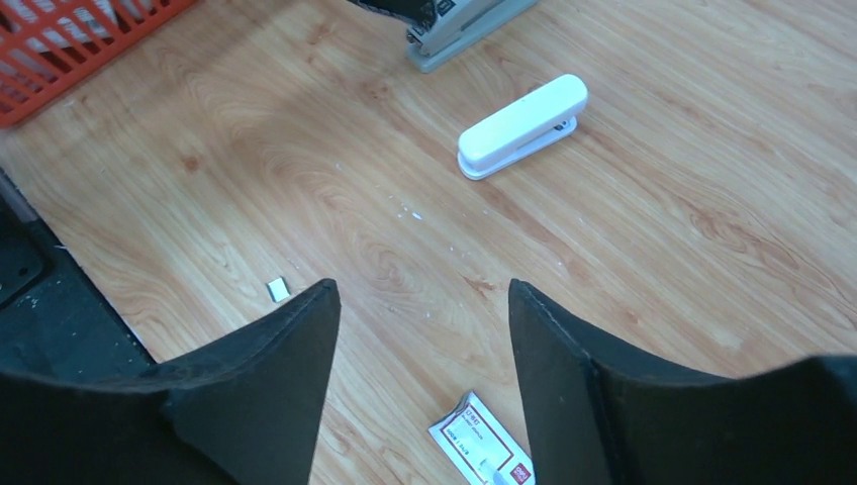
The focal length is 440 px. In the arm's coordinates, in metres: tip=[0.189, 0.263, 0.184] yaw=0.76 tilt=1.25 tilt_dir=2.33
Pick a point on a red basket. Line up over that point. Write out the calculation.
Red basket: pixel (64, 35)
Where the gripper would land: (425, 352)
Offset right in the image ≈ -0.293 m
Offset up in the image ≈ 0.248 m
Image right, in the arm's axes = (cos(yaw), sin(yaw)) = (cos(0.76), sin(0.76)) = (0.725, 0.689)
Image up, in the arm's axes = (-sin(yaw), cos(yaw)) = (-0.689, 0.725)
Move = offset right * image right + offset up * image up = -0.293 * (0.725, 0.689) + 0.248 * (-0.689, 0.725) = (-0.383, -0.022) m
Goal = tip + move = (0.189, 0.263) + (-0.383, -0.022) = (-0.194, 0.241) m
Distance to move = sqrt((-0.383)^2 + (-0.022)^2) = 0.384 m
Already lined up (within 0.02 m)? 0.384 >= 0.02, so no
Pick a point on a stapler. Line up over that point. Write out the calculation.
Stapler: pixel (537, 120)
Where the gripper would land: (425, 352)
Offset right in the image ≈ 0.084 m
Offset up in the image ≈ 0.158 m
Image right, in the arm's axes = (cos(yaw), sin(yaw)) = (cos(0.76), sin(0.76)) = (0.725, 0.689)
Image up, in the arm's axes = (-sin(yaw), cos(yaw)) = (-0.689, 0.725)
Move = offset right * image right + offset up * image up = 0.084 * (0.725, 0.689) + 0.158 * (-0.689, 0.725) = (-0.048, 0.172) m
Goal = tip + move = (0.189, 0.263) + (-0.048, 0.172) = (0.141, 0.435) m
Distance to move = sqrt((-0.048)^2 + 0.172^2) = 0.179 m
Already lined up (within 0.02 m)? 0.179 >= 0.02, so no
